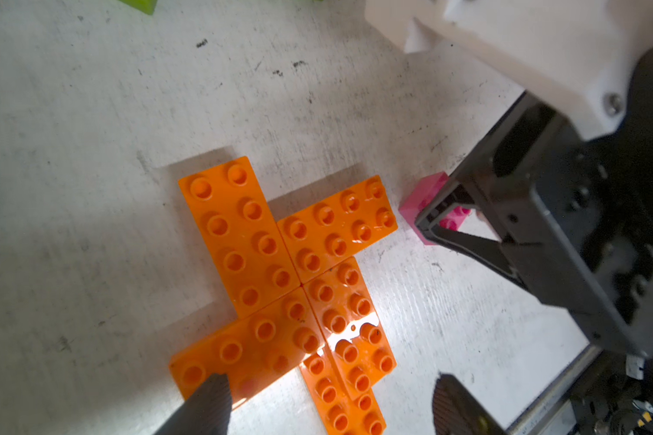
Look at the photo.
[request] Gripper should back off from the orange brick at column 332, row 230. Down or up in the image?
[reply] down
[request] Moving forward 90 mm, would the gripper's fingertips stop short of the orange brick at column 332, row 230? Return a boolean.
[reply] false
